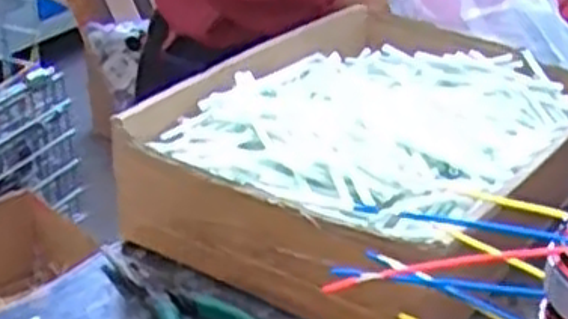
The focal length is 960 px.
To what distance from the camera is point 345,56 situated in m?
0.770

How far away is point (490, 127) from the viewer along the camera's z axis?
0.661 m

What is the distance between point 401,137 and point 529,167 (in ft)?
0.277

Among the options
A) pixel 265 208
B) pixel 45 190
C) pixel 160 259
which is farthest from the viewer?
pixel 45 190

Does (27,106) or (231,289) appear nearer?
(231,289)

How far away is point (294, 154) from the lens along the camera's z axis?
1.936 feet

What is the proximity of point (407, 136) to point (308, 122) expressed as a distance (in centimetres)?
6.9

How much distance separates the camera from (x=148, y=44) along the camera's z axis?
1151mm

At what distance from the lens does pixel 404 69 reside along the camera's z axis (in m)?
0.760

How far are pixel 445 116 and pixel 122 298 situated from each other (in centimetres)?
25.3

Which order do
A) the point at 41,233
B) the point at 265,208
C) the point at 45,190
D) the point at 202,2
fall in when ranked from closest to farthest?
the point at 265,208, the point at 202,2, the point at 41,233, the point at 45,190

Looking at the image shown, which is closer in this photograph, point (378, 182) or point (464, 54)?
point (378, 182)

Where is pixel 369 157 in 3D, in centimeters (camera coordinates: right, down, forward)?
(5.3, -0.1, 59.2)

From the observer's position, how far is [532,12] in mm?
735

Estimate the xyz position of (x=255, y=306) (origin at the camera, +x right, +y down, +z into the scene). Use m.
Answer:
(-0.018, 0.092, 0.599)

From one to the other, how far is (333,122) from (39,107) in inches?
33.58

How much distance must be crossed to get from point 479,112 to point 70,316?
12.45 inches

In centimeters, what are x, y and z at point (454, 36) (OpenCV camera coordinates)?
(14.8, -10.7, 82.4)

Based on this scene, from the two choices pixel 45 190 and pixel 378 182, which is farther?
pixel 45 190

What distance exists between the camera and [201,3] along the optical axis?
1.058 meters

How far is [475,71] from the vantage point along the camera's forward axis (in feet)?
2.476

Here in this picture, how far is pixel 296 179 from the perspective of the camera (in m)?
0.585

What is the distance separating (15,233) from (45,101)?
23.2cm
